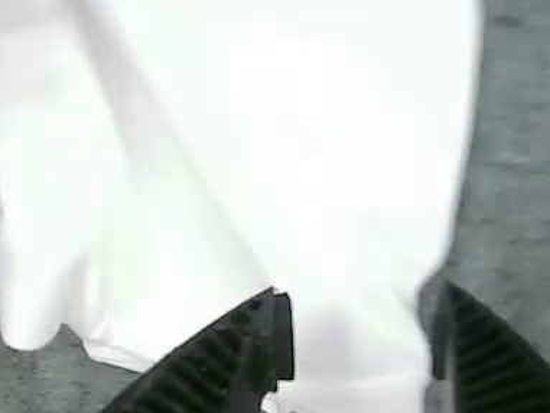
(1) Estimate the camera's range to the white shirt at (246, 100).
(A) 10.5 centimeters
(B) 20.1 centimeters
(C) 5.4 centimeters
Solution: B
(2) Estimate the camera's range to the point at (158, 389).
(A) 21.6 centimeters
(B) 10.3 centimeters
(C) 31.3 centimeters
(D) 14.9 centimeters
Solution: B
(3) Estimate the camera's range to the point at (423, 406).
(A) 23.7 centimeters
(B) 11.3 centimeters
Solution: A
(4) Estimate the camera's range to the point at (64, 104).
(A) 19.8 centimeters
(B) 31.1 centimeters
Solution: A
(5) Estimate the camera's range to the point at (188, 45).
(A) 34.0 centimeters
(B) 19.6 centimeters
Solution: B
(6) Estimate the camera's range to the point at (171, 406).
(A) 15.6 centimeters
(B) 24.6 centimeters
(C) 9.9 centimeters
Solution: C
